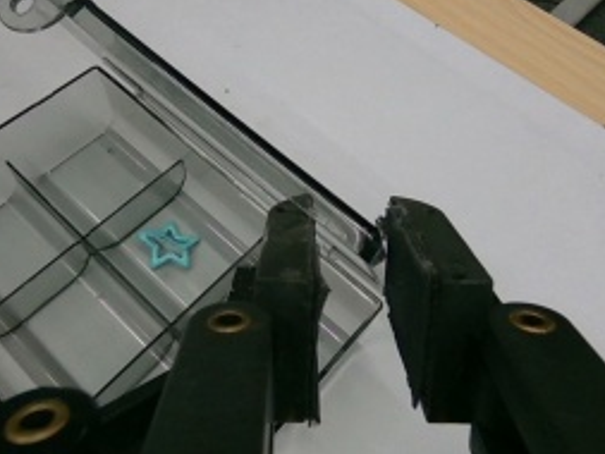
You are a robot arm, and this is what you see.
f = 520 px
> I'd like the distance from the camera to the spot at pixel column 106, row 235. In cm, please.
Roughly 24.7 cm.
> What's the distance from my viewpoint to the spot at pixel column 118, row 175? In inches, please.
Close to 11.0 in.
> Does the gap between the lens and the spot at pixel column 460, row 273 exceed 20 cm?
no
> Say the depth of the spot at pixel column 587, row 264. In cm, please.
Maybe 27.2 cm.
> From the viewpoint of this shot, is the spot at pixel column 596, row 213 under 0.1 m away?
no
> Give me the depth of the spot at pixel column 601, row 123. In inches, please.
Maybe 13.6 in.
